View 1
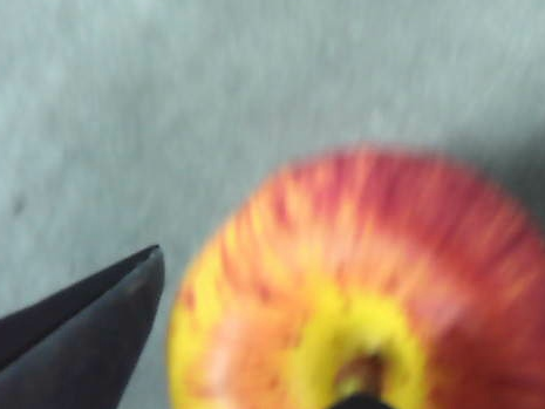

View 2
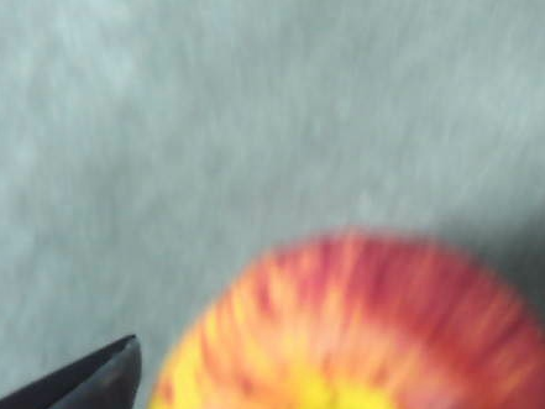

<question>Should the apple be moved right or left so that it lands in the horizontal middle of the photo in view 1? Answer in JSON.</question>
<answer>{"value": "left"}</answer>
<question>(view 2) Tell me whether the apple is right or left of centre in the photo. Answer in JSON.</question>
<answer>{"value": "right"}</answer>
